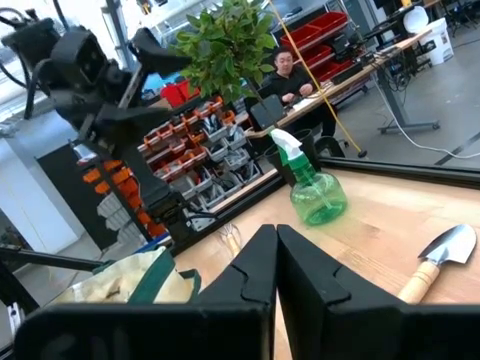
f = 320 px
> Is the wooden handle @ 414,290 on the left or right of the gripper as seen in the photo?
In this image, the wooden handle @ 414,290 sits on the gripper's right.
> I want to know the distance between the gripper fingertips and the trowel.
The gap between the jaw tips and the trowel is about 12.0 inches.
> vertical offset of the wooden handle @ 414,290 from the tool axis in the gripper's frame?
Looking through the wrist camera, the vertical separation between the gripper's forward line and the wooden handle @ 414,290 is 5.6 inches down.
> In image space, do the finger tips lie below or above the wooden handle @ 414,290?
In the camera image, the finger tips are above the wooden handle @ 414,290.
